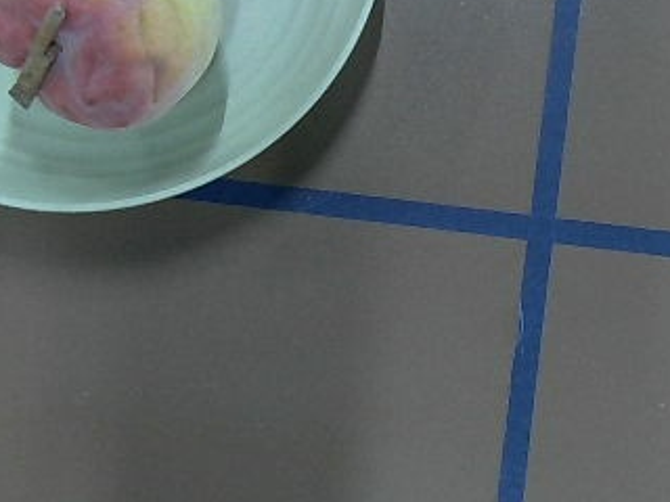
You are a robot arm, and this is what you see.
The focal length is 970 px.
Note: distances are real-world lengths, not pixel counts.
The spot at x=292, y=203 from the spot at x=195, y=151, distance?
A string stretched from the spot at x=292, y=203 to the spot at x=195, y=151 would measure 0.043 m.

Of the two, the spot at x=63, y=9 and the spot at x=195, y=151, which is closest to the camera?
Weighing the spot at x=63, y=9 against the spot at x=195, y=151 for camera distance, the nearer is the spot at x=63, y=9.

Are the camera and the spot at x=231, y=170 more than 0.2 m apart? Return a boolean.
true

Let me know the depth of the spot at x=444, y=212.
The camera is separated from the spot at x=444, y=212 by 0.390 m.

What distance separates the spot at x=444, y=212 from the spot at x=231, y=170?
Straight-line distance, the spot at x=444, y=212 to the spot at x=231, y=170: 0.088 m.

